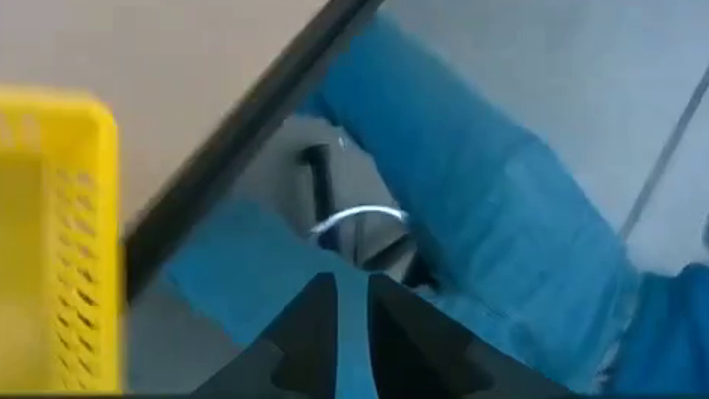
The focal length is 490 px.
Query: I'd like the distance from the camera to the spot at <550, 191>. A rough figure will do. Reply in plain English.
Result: Close to 51 centimeters.
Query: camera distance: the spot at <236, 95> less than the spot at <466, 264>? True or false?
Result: True
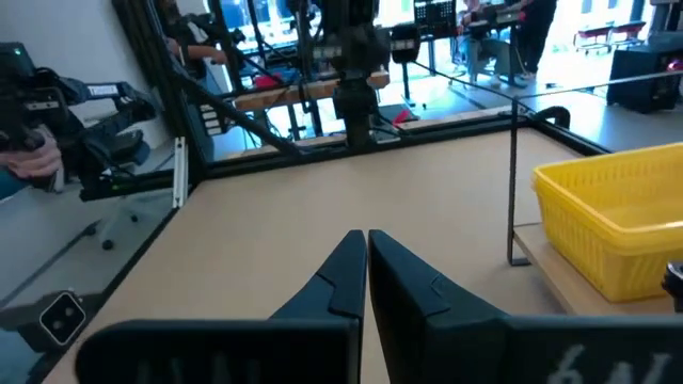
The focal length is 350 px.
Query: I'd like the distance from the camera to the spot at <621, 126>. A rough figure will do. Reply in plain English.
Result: Close to 267 centimeters.
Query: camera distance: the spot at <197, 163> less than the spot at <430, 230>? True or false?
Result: False
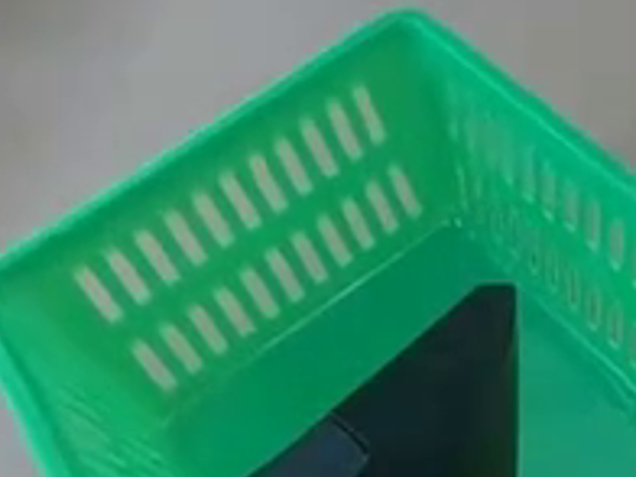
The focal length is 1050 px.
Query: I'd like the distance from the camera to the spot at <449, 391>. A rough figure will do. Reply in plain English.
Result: Close to 8 centimeters.
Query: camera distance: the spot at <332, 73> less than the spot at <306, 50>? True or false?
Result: True
